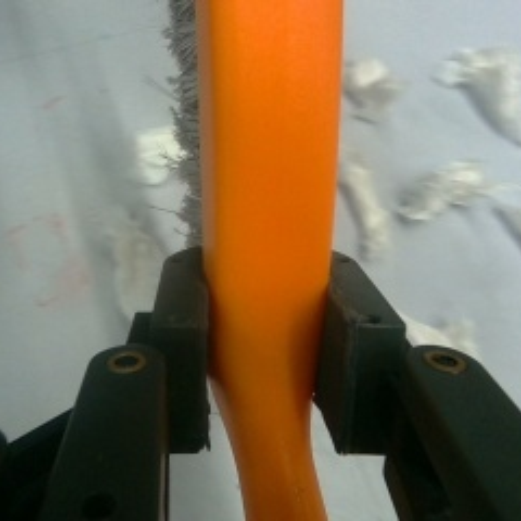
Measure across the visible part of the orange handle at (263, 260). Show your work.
Actual size ≈ 2.2 cm
Edge pixels: (205, 260), (328, 260)
Size in the image = 328 - 205 = 123 px
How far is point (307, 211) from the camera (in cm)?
8.0
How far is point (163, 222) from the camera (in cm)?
22.9
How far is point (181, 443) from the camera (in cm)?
7.9
